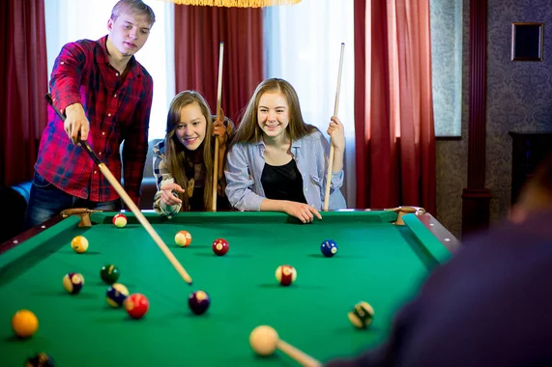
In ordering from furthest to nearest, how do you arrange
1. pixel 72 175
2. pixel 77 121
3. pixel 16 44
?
pixel 16 44, pixel 72 175, pixel 77 121

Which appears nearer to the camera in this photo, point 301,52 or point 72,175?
point 72,175

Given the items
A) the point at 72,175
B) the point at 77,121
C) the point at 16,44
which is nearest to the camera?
the point at 77,121

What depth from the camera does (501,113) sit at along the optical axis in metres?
4.91

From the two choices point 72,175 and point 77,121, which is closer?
point 77,121

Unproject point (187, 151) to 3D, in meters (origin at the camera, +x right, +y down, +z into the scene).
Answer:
(-0.41, -0.15, 3.15)

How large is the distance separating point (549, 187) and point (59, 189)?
265cm

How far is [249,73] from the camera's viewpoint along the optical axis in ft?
15.9

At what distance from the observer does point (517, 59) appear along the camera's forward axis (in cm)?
484

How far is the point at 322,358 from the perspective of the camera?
49.3 inches

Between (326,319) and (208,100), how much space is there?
3.52 m

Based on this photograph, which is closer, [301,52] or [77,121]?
[77,121]

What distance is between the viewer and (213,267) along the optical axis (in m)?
1.96

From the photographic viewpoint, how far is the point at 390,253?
2.07 m

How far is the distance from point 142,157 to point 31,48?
196 centimetres

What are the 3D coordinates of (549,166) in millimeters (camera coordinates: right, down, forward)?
(301, -19, 749)

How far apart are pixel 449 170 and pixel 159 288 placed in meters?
3.65

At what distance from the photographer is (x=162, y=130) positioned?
5.01m

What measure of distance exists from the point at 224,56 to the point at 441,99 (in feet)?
5.31

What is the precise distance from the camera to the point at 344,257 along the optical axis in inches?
80.6

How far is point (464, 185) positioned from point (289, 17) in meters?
1.77

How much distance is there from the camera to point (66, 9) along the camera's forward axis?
16.0 feet

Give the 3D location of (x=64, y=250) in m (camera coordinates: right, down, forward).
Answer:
(-0.68, 0.22, 2.20)
